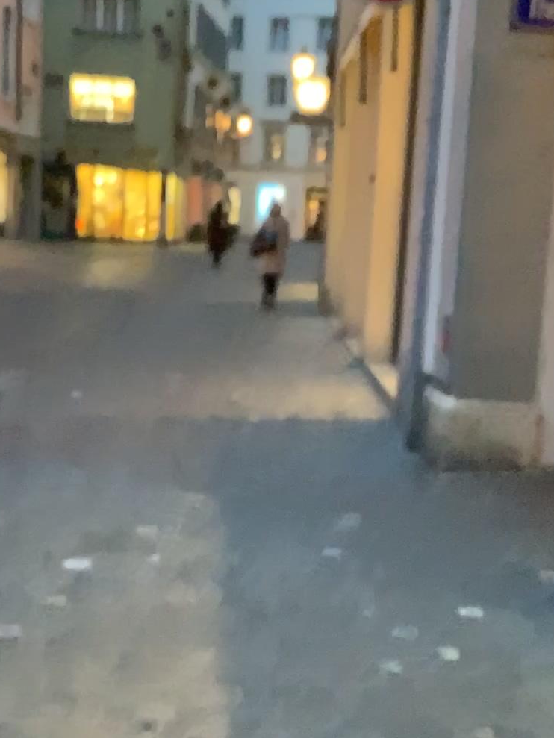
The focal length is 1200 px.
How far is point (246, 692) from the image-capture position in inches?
128

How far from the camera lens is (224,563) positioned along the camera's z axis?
14.4 ft

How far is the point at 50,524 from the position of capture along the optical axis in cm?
479

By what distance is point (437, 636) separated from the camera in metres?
3.72

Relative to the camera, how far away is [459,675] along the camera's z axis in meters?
3.41

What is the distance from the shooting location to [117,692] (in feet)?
10.6
